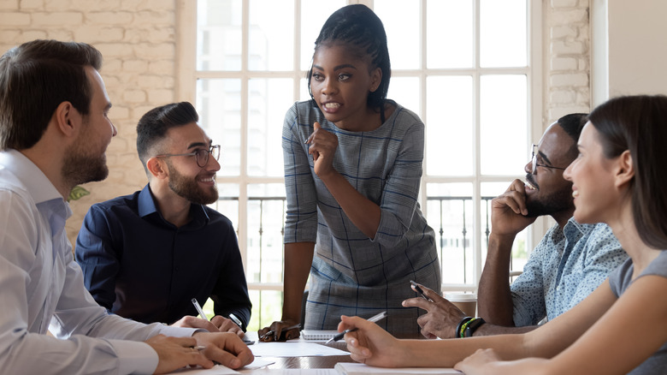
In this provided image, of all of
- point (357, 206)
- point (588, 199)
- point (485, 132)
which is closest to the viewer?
point (588, 199)

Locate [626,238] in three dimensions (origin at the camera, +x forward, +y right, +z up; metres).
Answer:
(1.10, 0.50, -0.09)

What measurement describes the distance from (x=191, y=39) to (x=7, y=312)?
3.35 m

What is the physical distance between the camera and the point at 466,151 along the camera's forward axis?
3.99 m

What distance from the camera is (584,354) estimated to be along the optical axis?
0.93m

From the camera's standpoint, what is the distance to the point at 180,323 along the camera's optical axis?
152 centimetres

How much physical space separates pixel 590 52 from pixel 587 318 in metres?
2.95

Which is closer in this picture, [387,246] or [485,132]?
[387,246]

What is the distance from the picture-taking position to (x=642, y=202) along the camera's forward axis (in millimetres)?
1017

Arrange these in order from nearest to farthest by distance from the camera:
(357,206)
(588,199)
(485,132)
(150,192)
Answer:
(588,199)
(357,206)
(150,192)
(485,132)

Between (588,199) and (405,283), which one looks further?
(405,283)

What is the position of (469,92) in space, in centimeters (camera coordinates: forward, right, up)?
(400, 84, 58)

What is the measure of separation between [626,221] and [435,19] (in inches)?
124

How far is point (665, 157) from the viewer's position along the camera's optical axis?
3.27 ft

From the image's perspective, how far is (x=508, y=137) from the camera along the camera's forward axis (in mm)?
3955

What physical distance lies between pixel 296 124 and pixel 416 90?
2299 millimetres

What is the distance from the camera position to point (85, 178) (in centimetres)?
136

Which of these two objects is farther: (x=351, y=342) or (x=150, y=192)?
(x=150, y=192)

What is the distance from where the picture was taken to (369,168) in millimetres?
1844

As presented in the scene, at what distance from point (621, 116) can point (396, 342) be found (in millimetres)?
554

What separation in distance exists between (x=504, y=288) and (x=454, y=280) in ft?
7.52

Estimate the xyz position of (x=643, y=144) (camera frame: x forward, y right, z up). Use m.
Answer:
(1.02, 0.49, 0.07)

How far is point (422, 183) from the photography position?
398 cm
